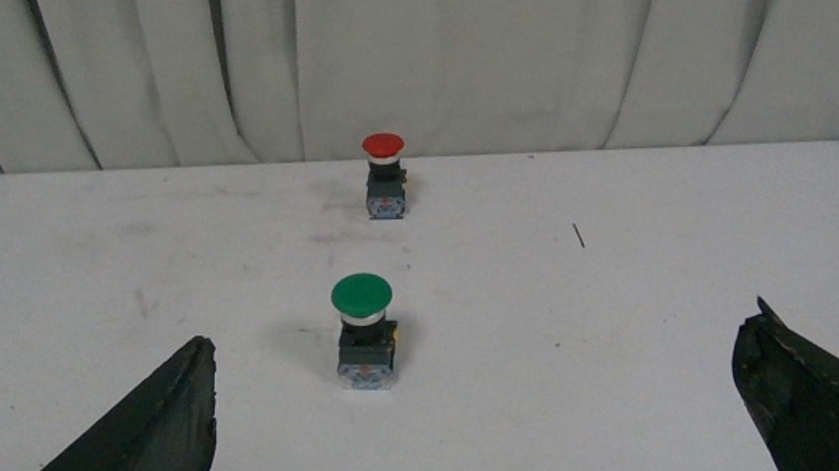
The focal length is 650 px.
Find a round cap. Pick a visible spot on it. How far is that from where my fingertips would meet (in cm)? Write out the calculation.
Where the fingertips would meet: at (450, 339), depth ≈ 10.0 cm
Round cap: at (360, 295), depth ≈ 40.1 cm
Forward = object depth - fingertip depth = 40.1 - 10.0 = 30.1 cm
Right of the fingertips ≈ -3.2 cm
Down from the fingertips ≈ 4.0 cm
Distance = √(forward² + right² + down²) = √(30.1² + (-3.2)² + 4.0²) = 30.5 cm
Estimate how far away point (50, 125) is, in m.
0.676
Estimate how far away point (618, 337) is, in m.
0.468
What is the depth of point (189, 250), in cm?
57.9
